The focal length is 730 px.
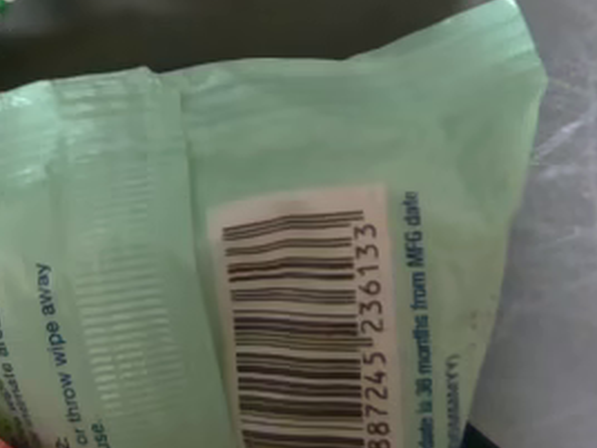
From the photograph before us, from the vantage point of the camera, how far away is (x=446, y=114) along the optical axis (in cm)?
6.7

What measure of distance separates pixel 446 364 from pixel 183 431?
0.02 metres

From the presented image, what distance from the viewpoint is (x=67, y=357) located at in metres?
0.06

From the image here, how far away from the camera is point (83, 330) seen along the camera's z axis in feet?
0.21

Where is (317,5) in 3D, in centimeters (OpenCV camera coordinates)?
(0.2, -2.4, 8.0)

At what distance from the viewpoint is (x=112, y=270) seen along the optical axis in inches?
2.48

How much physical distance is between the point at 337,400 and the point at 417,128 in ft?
0.08

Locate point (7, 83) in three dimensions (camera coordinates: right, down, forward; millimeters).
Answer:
(-35, -17, 83)

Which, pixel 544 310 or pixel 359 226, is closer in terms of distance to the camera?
pixel 359 226

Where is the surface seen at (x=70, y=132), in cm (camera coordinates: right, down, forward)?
(-2.2, -0.9, 6.6)

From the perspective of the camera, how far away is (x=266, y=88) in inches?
2.68

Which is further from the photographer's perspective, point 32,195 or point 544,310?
point 544,310

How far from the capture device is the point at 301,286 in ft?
0.21

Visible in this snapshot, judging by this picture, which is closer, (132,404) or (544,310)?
(132,404)

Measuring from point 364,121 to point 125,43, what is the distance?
0.03 metres

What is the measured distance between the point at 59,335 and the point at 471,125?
4.1cm

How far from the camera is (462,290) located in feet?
0.22

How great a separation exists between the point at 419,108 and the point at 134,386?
0.04m

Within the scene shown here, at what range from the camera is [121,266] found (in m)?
0.06

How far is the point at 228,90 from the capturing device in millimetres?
68

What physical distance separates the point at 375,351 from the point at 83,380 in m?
0.03
